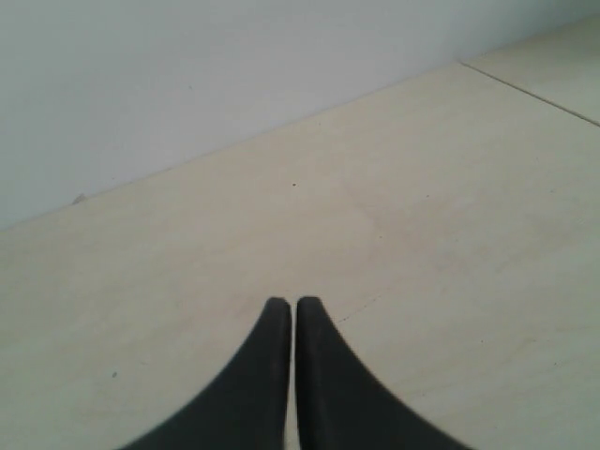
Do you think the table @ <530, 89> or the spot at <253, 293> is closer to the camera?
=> the spot at <253, 293>
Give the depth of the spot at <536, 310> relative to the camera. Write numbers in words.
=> twenty-nine centimetres
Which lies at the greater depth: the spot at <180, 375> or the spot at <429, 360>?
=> the spot at <180, 375>
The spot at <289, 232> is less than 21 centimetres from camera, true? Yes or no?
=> no
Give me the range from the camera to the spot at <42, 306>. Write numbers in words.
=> forty-six centimetres
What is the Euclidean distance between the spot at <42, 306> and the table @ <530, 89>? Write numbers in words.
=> fifty-seven centimetres
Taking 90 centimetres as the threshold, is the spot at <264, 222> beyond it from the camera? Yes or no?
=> no
